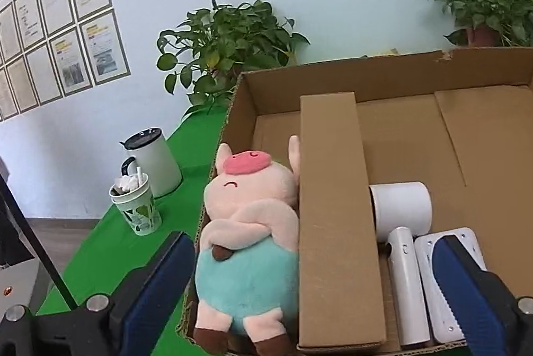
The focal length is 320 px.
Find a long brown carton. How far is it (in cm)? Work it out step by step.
Pixel: (336, 223)
Edge pixels: (300, 221), (373, 221)
Size in pixels = 373 - 300 = 73 px
Real size ~ 5.6 cm
Distance = focal length * real size / size in pixels = 320 * 5.6 / 73 = 24.5 cm
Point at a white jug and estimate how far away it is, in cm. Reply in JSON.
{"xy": [151, 159], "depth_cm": 49.7}
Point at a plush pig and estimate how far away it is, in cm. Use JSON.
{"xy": [246, 234], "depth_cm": 22.7}
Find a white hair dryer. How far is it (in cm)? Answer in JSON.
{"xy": [402, 234], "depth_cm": 25.9}
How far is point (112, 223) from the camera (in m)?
0.463
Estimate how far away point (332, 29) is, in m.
1.113
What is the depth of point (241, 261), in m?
0.221
